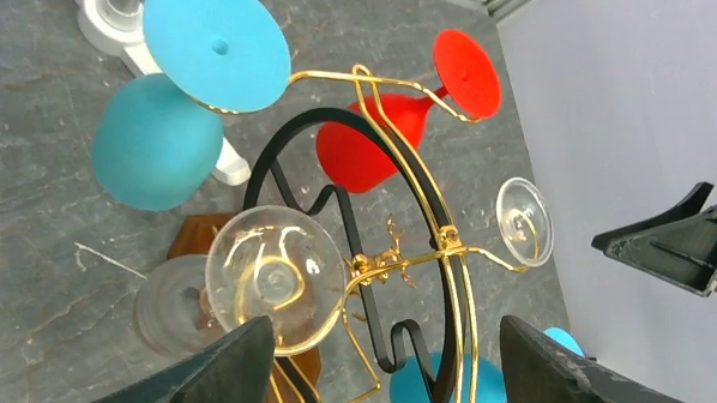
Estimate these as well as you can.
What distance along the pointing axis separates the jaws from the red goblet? roughly 0.273 meters
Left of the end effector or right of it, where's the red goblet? left
